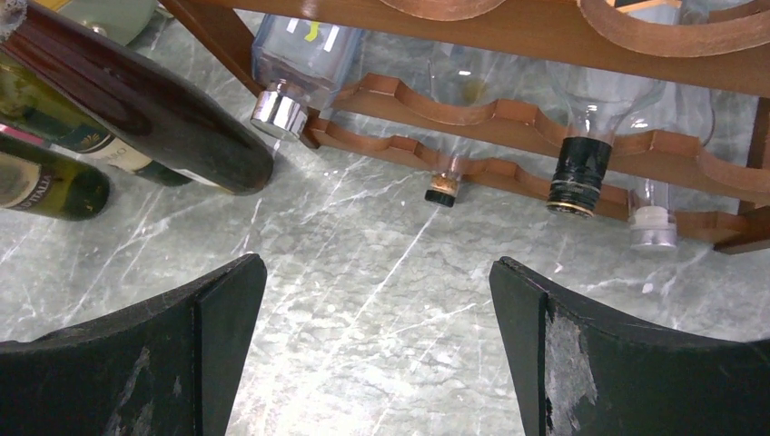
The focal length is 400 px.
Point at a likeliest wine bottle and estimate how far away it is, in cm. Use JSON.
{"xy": [151, 108], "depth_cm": 28.8}
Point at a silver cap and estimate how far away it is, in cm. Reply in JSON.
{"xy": [279, 117], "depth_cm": 25.4}
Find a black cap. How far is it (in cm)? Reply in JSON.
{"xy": [437, 197], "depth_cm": 36.8}
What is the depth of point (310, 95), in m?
0.262
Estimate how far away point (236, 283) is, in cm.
12.4
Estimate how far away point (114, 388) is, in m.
0.071
